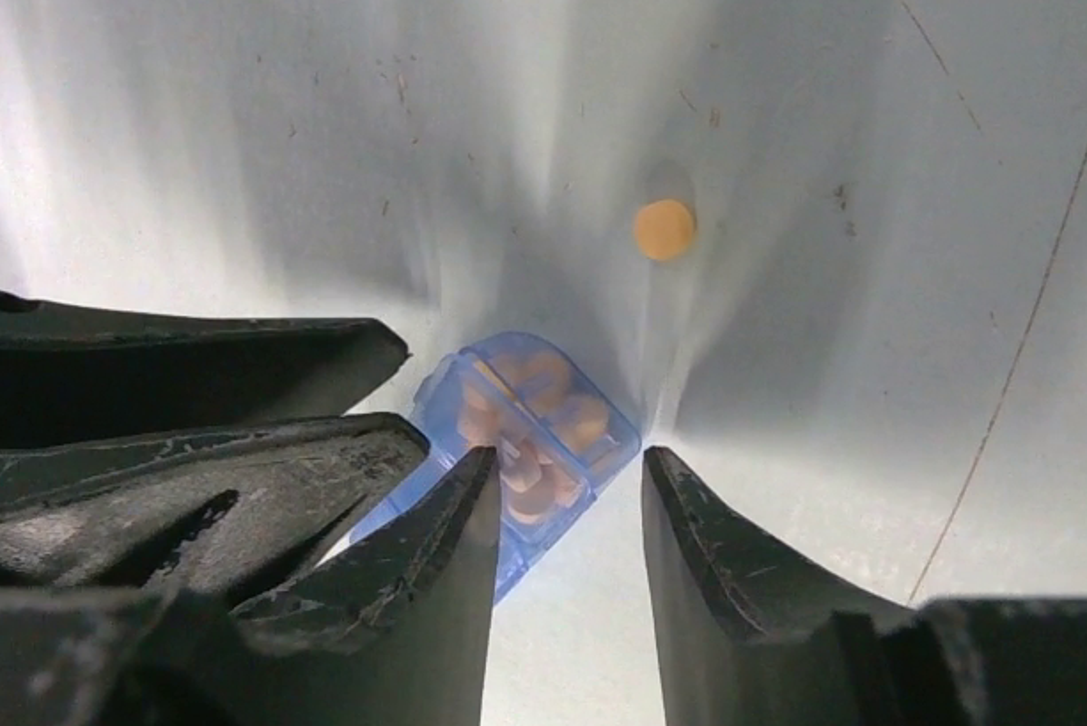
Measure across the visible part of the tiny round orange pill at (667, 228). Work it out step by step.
Physical span: about 1.1 cm
Edge pixels: (635, 239), (694, 220)
Span in the image = sqrt((694 - 635)^2 + (239 - 220)^2) = 62 px
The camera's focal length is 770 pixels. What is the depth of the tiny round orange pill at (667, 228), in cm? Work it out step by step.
Distance from the camera = focal length * physical span / span in the image = 770 * 1.1 / 62 = 13.7 cm
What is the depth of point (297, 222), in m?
0.20
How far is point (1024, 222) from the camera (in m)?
0.11
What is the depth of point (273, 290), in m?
0.22
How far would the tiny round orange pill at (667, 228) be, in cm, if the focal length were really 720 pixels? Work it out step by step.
Distance from the camera = focal length * physical span / span in the image = 720 * 1.1 / 62 = 12.8 cm
